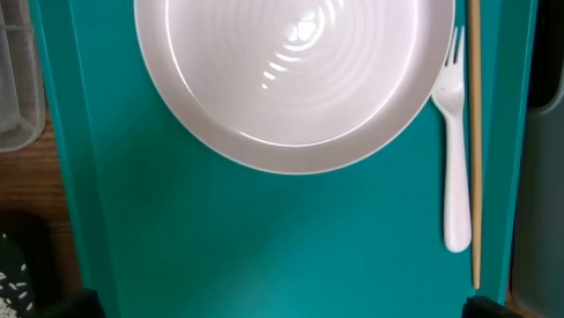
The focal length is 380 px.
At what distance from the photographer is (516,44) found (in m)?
0.249

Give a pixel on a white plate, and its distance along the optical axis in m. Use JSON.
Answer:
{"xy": [294, 61], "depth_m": 0.240}

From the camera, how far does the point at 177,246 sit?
0.853 feet

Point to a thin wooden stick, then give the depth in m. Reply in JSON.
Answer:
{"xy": [474, 118], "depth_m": 0.261}

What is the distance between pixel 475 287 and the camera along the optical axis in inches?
11.50

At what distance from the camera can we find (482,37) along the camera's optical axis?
0.832 feet

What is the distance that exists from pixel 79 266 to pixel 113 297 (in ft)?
0.106

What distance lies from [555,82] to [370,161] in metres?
0.127

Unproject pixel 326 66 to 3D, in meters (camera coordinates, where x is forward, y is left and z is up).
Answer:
(0.243, -0.028, 0.059)

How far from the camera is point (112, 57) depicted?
232 millimetres

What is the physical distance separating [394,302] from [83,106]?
0.262 meters

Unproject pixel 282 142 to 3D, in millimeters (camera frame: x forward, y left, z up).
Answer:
(248, 0, 10)

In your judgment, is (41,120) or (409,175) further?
(409,175)

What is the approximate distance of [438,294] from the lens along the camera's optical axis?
0.956 feet

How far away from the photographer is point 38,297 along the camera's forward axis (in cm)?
23.5

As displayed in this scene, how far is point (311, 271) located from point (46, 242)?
0.604 feet

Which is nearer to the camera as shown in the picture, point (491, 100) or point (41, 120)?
point (41, 120)

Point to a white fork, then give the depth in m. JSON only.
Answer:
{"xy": [453, 152], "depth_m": 0.259}

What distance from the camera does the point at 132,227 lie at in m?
0.254

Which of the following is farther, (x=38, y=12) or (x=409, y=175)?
(x=409, y=175)
